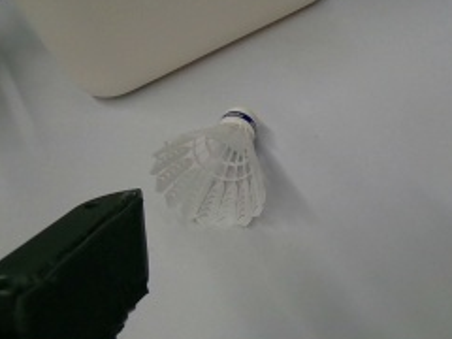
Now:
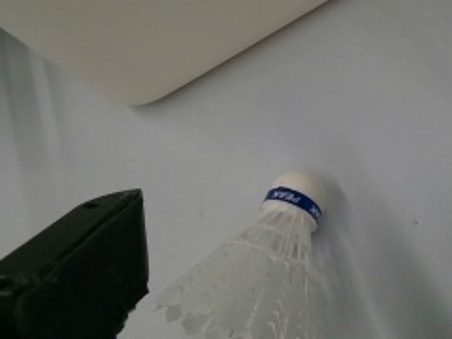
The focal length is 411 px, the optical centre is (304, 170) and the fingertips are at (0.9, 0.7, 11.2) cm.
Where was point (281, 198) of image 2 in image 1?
[232, 116]
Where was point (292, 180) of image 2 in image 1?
[239, 108]
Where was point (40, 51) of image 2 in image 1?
[46, 35]
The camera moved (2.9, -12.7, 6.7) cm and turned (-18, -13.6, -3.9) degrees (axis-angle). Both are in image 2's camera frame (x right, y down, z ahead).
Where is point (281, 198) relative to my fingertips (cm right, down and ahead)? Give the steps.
In image 1: (232, 116)
Lens distortion: small
With the camera's turn undone = (232, 116) rotated by (18, 13.6, 3.9) degrees = (338, -27)
Parallax in y = -27 - 198 = -225 px
Pixels from centre = -27 - 170 = -197 px
Depth = (focal length * move down - pixels from centre * move ahead) / parallax = (411 * (-12.7) - (-197) * 6.7) / (-225) = (-5219.7 - (-1319.9)) / (-225) = -3899.8 / (-225) = 17.3 cm
Right of the camera = (x - centre x) * depth / focal length = (281 - 304) * 17.3 / 411 = -1.0 cm
Down from the camera = (y - centre y) * depth / focal length = (198 - 170) * 17.3 / 411 = 1.2 cm
Offset = (right, down, depth) - fingertips = (-1.0, 1.2, 17.3) - (0.9, 0.7, 11.2) = (-1.9, 0.5, 6.1) cm
Would the fingertips close on that exact spot? no
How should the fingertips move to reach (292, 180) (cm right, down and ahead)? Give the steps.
In image 1: (239, 108)
Lens distortion: small
With the camera's turn undone = (239, 108) rotated by (18, 13.6, 3.9) degrees = (346, -36)
Parallax in y = -36 - 180 = -216 px
Pixels from centre = -36 - 170 = -206 px
Depth = (focal length * move down - pixels from centre * move ahead) / parallax = (411 * (-12.7) - (-206) * 6.7) / (-216) = (-5219.7 - (-1380.2)) / (-216) = -3839.5 / (-216) = 17.8 cm
Right of the camera = (x - centre x) * depth / focal length = (292 - 304) * 17.8 / 411 = -0.5 cm
Down from the camera = (y - centre y) * depth / focal length = (180 - 170) * 17.8 / 411 = 0.4 cm
Offset = (right, down, depth) - fingertips = (-0.5, 0.4, 17.8) - (0.9, 0.7, 11.2) = (-1.4, -0.3, 6.6) cm
Would the fingertips close on that exact spot? no
